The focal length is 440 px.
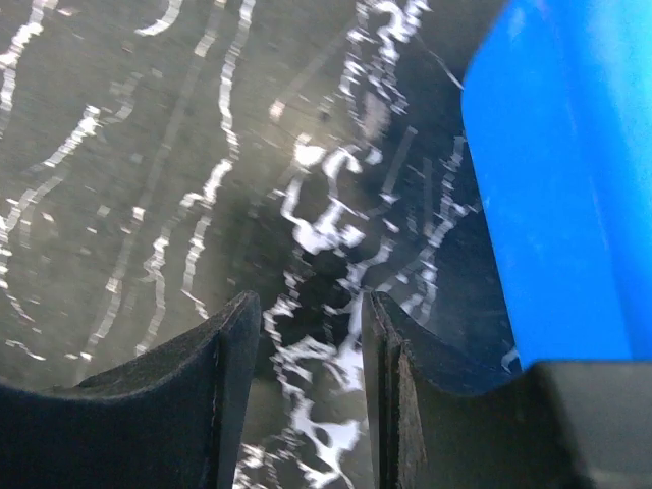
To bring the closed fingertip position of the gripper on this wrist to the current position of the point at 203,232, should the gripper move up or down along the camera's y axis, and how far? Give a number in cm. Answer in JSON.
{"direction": "up", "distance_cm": 2.3}

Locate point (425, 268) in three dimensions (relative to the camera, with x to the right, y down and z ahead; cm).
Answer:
(3.8, 0.9, 17.0)

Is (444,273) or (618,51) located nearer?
(618,51)

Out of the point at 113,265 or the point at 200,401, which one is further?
the point at 113,265

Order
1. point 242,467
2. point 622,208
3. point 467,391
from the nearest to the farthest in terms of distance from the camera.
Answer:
point 467,391
point 622,208
point 242,467

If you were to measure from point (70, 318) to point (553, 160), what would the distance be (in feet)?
0.553

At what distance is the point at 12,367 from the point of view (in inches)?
6.56

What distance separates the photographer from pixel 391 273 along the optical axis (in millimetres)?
169

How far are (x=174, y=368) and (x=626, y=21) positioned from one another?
4.09 inches

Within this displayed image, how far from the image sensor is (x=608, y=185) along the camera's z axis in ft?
0.289

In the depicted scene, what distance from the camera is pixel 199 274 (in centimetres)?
16.6

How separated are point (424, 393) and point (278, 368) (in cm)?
11.0

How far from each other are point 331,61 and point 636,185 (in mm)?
109

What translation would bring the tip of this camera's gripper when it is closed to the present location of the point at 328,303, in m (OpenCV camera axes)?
(0.007, 0.004, 0.020)

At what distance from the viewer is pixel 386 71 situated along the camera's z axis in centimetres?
16.0

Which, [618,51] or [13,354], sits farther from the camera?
[13,354]

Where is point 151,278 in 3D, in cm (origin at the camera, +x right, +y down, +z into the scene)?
(-6.5, 1.3, 16.5)

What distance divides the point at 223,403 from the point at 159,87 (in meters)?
0.111

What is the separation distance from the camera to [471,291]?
0.563 feet

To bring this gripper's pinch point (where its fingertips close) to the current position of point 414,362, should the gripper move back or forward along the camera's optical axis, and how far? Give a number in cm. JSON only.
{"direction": "back", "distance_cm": 6.6}

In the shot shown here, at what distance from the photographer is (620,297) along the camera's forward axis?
0.091 meters

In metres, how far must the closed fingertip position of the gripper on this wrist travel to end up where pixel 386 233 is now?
0.041

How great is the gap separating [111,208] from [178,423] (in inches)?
4.22

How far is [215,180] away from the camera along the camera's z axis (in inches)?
6.37

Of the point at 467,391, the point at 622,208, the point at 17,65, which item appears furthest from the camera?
the point at 17,65

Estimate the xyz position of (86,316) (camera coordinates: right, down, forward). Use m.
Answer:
(-0.090, 0.027, 0.166)

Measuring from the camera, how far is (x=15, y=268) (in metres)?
0.162
